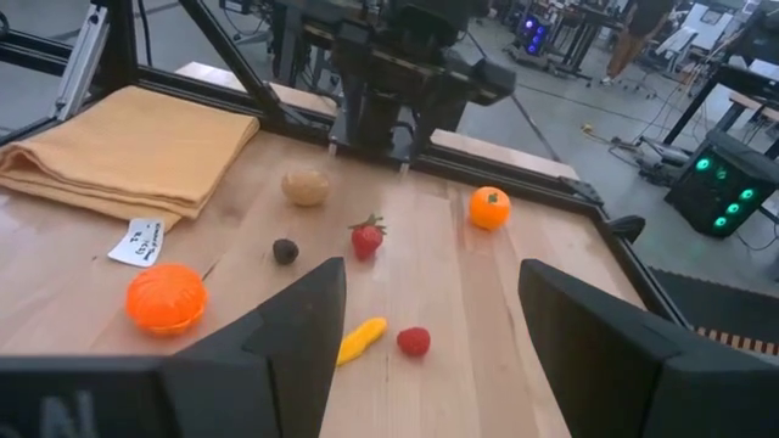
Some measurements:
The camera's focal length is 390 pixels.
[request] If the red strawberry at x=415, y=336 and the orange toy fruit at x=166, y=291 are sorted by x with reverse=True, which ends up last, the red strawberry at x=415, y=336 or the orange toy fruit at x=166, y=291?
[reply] the orange toy fruit
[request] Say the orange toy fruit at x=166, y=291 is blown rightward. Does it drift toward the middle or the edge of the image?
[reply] the middle
